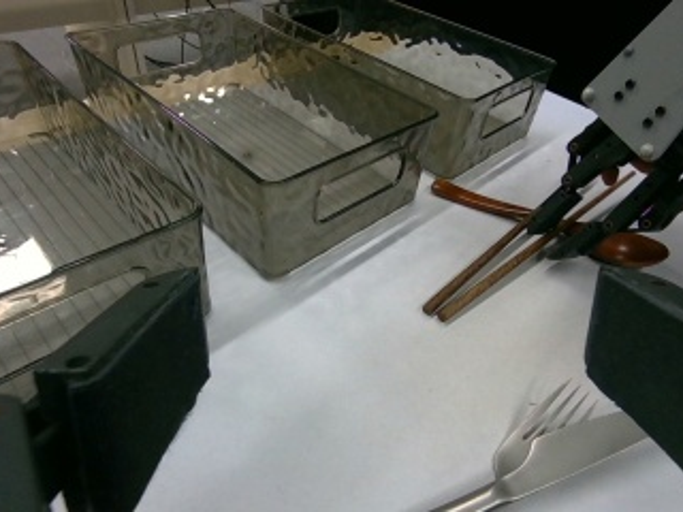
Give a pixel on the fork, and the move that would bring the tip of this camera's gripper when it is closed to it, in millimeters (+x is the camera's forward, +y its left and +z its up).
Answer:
[538, 427], offset (123, -89, -82)

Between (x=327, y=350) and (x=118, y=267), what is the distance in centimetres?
11.8

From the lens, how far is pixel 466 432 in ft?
0.775

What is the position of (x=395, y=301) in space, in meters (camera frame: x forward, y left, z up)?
(0.297, -0.035, -0.029)

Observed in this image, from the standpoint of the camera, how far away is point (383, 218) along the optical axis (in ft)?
1.165

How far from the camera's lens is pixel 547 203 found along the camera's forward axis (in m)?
0.324

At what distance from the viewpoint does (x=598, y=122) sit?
0.294m

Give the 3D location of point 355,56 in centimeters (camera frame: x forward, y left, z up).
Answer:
(40.5, -1.2, 17.5)

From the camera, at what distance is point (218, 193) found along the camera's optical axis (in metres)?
0.293

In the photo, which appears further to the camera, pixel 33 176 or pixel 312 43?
pixel 312 43

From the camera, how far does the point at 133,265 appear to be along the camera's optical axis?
21.2 cm

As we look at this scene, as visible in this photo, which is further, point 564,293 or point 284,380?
point 564,293

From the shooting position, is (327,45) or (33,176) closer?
(33,176)

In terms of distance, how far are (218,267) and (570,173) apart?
0.243 m

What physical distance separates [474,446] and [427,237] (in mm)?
159

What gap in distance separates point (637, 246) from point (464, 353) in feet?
0.545

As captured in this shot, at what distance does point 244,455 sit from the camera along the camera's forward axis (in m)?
0.219

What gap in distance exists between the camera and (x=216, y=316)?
0.275 metres
